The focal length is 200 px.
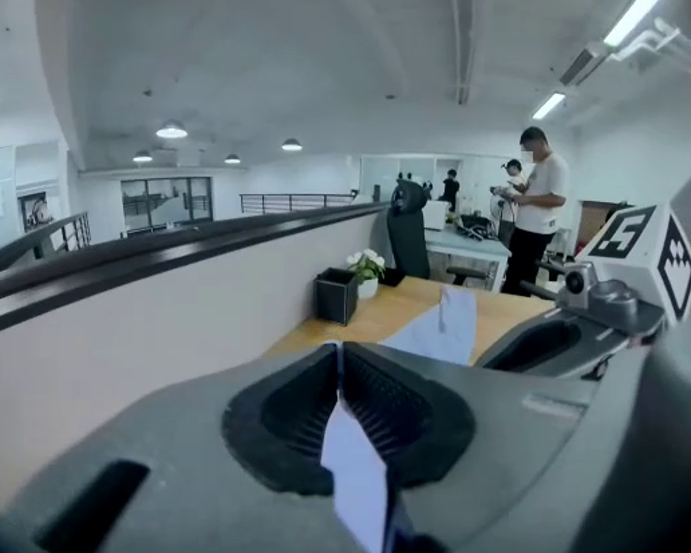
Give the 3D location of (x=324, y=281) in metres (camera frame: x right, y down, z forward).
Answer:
(-0.048, 0.013, 0.474)

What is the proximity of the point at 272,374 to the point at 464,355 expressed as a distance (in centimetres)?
45.9

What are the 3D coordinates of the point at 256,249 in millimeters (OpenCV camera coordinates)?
(-152, -43, 323)

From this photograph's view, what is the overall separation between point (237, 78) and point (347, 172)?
11.634 feet

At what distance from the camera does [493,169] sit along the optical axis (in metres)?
3.949

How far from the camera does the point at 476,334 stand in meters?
0.469

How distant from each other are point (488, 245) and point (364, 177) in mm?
4910

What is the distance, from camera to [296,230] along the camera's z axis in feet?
1.336

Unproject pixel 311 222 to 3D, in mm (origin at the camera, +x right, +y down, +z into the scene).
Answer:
(-80, -125, 455)

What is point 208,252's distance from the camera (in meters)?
0.244

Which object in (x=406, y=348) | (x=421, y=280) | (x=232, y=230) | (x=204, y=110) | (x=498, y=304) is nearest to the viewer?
(x=232, y=230)

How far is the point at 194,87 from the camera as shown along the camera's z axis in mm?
2261

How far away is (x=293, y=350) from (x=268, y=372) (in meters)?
0.372

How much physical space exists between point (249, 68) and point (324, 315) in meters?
4.375

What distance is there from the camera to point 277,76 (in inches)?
102.37

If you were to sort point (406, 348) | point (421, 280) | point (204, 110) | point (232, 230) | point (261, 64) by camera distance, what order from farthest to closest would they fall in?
point (204, 110)
point (261, 64)
point (421, 280)
point (406, 348)
point (232, 230)

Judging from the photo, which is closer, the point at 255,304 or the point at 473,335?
the point at 255,304

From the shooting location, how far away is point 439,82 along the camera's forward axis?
8.979 feet

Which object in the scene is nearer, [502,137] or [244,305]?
[244,305]

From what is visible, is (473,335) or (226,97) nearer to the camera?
(473,335)

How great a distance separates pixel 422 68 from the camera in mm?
2388

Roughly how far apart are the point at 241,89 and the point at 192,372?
16.457 feet

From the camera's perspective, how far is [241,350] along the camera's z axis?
0.342 meters
